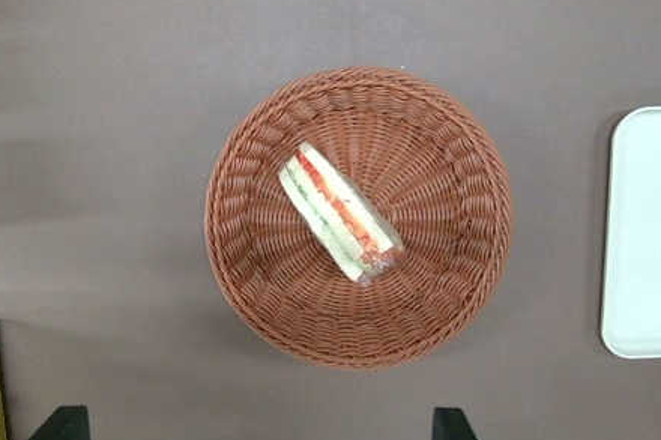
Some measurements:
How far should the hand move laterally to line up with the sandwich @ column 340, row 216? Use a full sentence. The horizontal offset in the image from the tool tip to the sandwich @ column 340, row 216 is 4.1 centimetres right.
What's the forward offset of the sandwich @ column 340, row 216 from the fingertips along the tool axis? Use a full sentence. Ignoring sideways offset, the sandwich @ column 340, row 216 is ahead of the fingertips along the gripper's axis by 35.4 centimetres.
